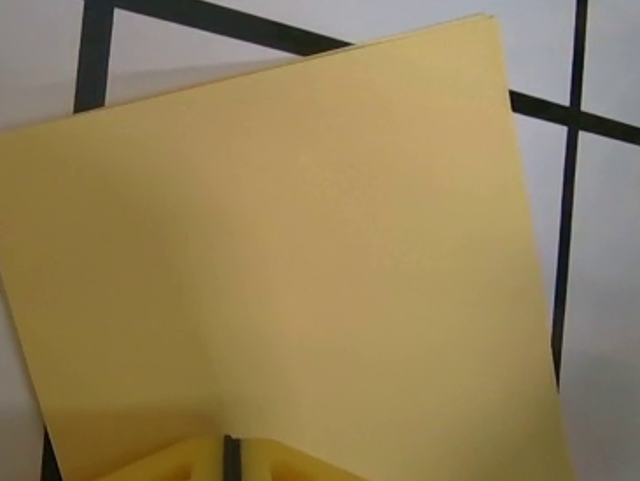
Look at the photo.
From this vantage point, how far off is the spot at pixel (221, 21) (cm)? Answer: about 9.3 cm
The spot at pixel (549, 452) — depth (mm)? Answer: about 144 mm
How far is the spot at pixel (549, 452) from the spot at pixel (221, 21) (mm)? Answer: about 105 mm
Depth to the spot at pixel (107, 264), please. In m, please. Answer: about 0.084 m
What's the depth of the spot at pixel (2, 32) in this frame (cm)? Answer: about 7.4 cm
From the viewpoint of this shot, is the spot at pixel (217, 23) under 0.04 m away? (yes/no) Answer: no
